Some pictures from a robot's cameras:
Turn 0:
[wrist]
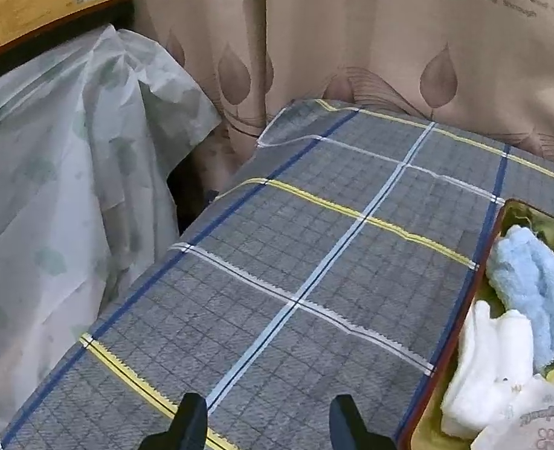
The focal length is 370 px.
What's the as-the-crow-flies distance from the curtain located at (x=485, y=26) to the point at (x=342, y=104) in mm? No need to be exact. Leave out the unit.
237
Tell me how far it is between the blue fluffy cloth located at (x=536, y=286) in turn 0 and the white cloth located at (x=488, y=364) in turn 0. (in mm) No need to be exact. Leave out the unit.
84
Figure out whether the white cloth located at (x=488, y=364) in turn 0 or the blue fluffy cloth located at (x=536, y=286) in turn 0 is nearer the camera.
white cloth
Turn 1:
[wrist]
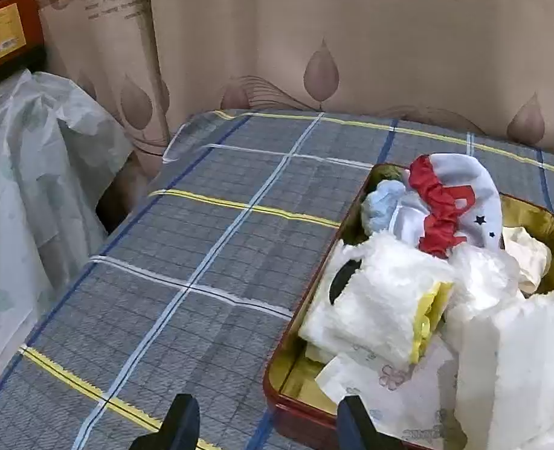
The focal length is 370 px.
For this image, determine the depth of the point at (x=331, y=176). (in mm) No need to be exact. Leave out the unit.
397
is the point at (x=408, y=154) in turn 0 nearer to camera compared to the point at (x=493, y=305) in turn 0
No.
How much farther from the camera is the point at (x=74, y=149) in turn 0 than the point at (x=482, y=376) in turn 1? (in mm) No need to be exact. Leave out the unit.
422
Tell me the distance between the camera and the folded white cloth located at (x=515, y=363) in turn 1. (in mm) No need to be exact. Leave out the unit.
132
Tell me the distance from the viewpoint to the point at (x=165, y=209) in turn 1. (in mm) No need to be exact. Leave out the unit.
370
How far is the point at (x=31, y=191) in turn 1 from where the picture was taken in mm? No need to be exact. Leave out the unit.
595
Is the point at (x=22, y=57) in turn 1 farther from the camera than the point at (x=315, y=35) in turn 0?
Yes.
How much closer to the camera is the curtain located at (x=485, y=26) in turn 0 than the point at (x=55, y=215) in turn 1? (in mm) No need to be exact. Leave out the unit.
312
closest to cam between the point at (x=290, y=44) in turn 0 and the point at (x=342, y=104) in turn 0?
point at (x=290, y=44) in turn 0
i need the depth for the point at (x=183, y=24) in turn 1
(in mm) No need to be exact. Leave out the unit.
449
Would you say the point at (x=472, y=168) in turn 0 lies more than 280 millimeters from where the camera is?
Yes.
